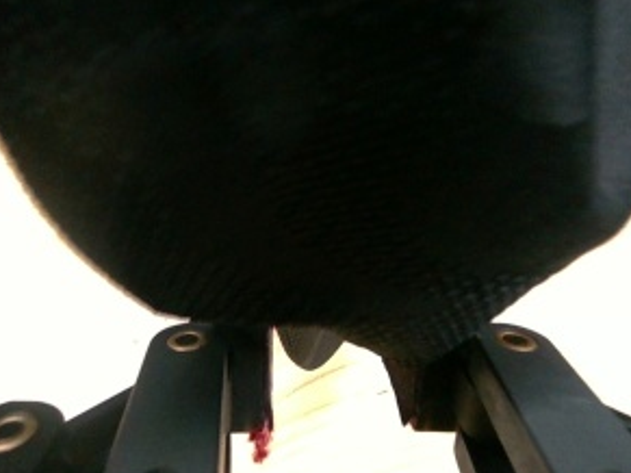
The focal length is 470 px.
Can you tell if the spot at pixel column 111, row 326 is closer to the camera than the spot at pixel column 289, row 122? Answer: No
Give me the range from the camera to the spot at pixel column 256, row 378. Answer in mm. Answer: 79 millimeters
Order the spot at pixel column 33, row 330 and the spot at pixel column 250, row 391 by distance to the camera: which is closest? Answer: The spot at pixel column 250, row 391
